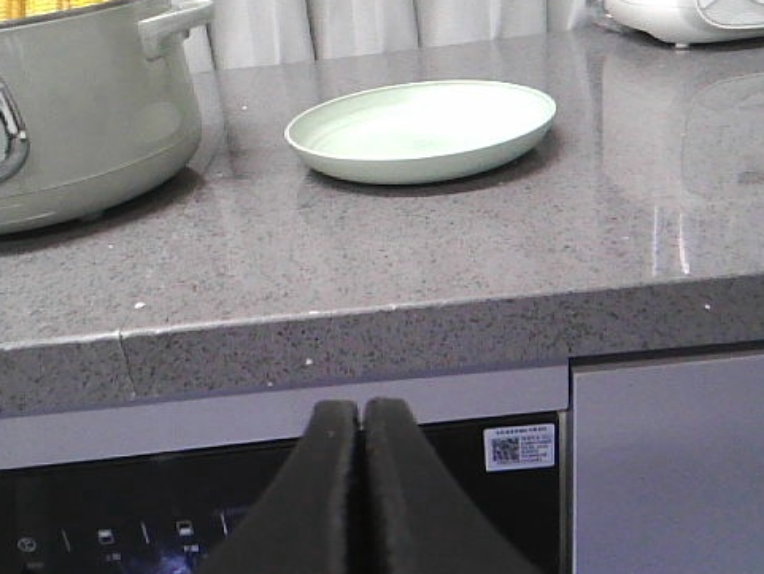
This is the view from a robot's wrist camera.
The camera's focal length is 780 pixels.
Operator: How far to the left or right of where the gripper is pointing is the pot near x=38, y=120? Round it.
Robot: About 19 cm to the left.
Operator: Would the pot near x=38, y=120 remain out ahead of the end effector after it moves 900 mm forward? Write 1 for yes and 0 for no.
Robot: 0
